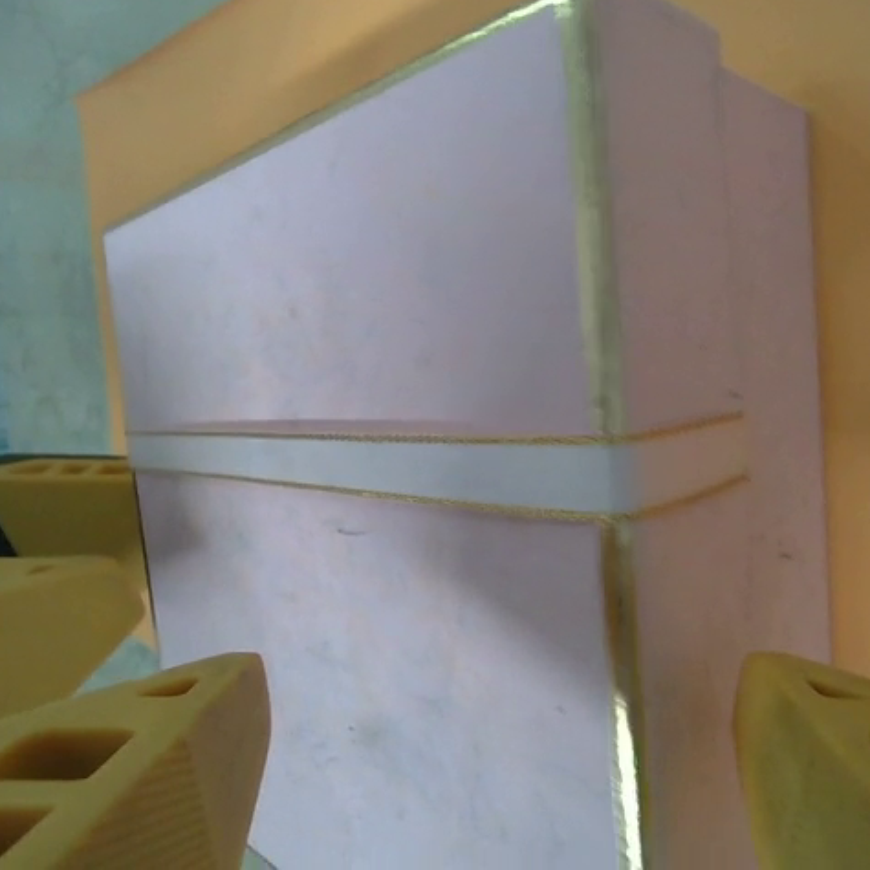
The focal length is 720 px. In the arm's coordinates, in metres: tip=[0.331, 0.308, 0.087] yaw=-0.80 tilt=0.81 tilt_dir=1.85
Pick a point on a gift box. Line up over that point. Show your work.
Gift box: at (471, 389)
Going straight down, the gripper lands at: (521, 676)
Offset right in the image ≈ -0.007 m
Offset up in the image ≈ 0.039 m
Image right, in the arm's axes = (cos(yaw), sin(yaw)) = (cos(-0.80), sin(-0.80)) = (0.697, -0.717)
Image up, in the arm's axes = (-sin(yaw), cos(yaw)) = (0.717, 0.697)
Move = offset right · image right + offset up · image up = -0.007 · (0.697, -0.717) + 0.039 · (0.717, 0.697) = (0.023, 0.032) m
New position = tip + move = (0.331, 0.308) + (0.023, 0.032) = (0.354, 0.340) m
Distance to move = √(0.023² + 0.032²) = 0.039 m
Already lined up (within 0.02 m)? 0.039 ≥ 0.02, so no
